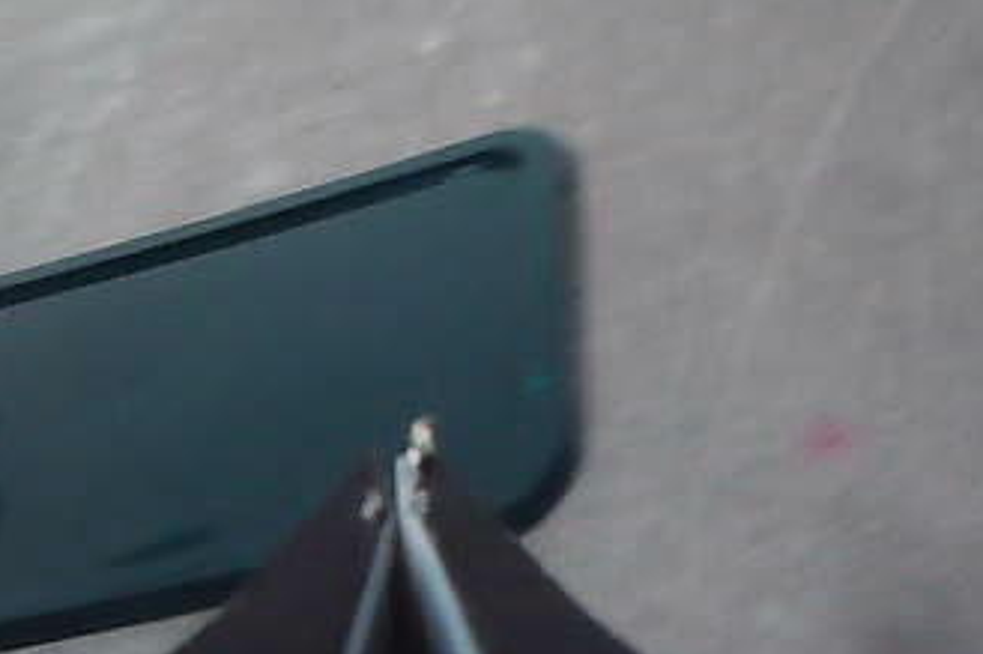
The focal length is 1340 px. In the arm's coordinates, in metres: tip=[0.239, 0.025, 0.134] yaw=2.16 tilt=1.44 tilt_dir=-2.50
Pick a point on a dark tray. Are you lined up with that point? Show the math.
Dark tray: pixel (168, 395)
Spot straight below the gripper: below the picture
Gap right in the picture ≈ -0.110 m
Gap up in the picture ≈ 0.217 m
Picture right, in the arm's axes = (cos(yaw), sin(yaw)) = (cos(2.16), sin(2.16)) = (-0.556, 0.831)
Picture up, in the arm's axes = (-sin(yaw), cos(yaw)) = (-0.831, -0.556)
Move = gap right × picture right + gap up × picture up = -0.110 × (-0.556, 0.831) + 0.217 × (-0.831, -0.556) = (-0.119, -0.212) m
New position = tip + move = (0.239, 0.025) + (-0.119, -0.212) = (0.120, -0.187) m
Length of the move = √((-0.119)² + (-0.212)²) = 0.243 m
Lined up (within 0.02 m)? 0.243 ≥ 0.02, so no
